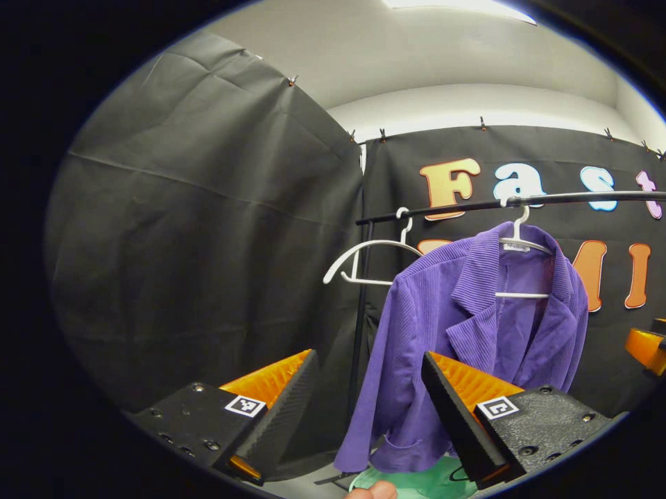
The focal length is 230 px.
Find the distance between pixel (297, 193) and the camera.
About 72.4 centimetres
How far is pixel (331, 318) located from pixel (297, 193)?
About 56.4 centimetres
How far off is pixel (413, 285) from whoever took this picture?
About 27.8 centimetres
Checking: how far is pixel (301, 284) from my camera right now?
About 74.1 centimetres
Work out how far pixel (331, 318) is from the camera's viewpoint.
About 86.7 centimetres
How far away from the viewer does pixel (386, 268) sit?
About 93.3 centimetres
